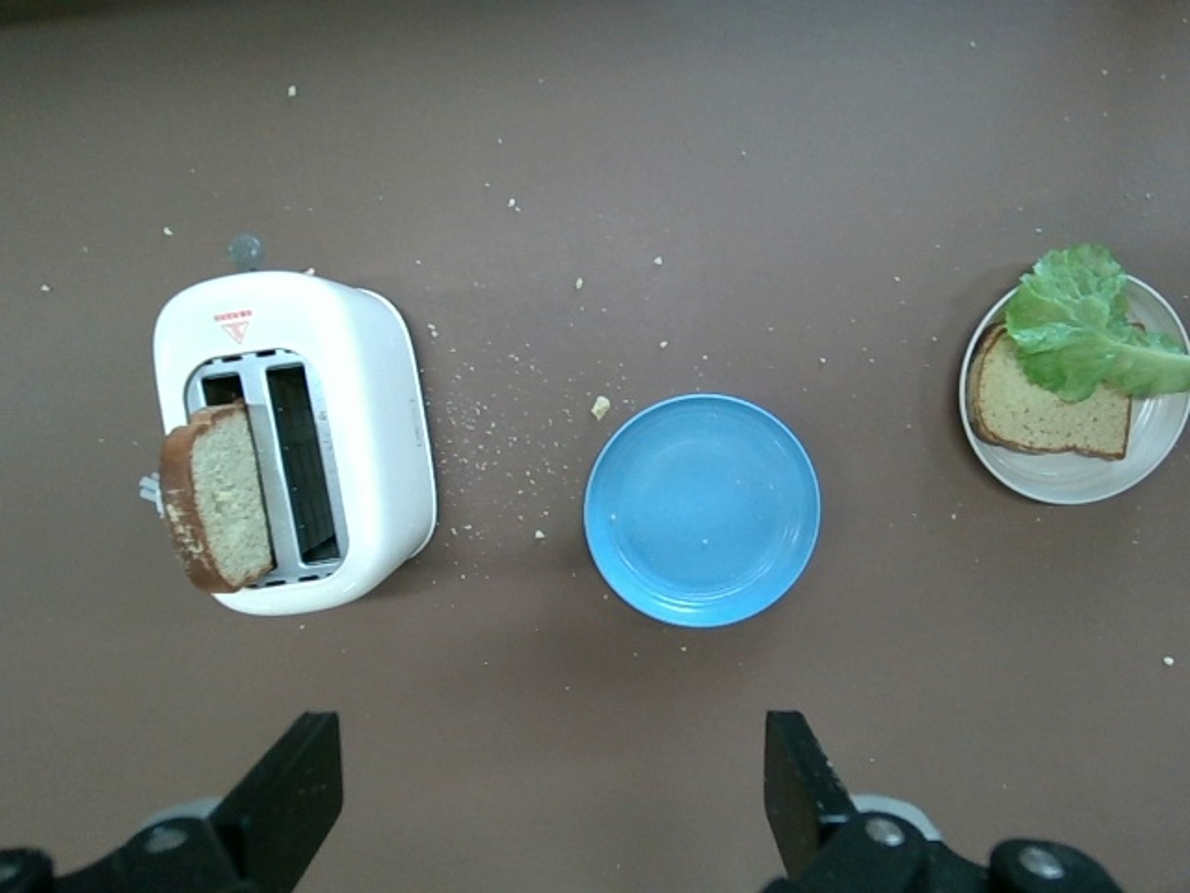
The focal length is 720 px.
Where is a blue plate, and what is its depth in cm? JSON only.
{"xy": [705, 508], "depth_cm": 62.1}
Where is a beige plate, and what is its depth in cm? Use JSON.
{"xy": [1079, 488], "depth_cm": 61.6}
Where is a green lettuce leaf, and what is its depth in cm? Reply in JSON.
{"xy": [1086, 326], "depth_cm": 56.7}
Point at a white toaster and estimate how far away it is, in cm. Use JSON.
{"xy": [365, 426], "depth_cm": 46.1}
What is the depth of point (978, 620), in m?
0.641
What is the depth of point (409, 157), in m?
0.592
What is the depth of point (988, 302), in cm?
61.3
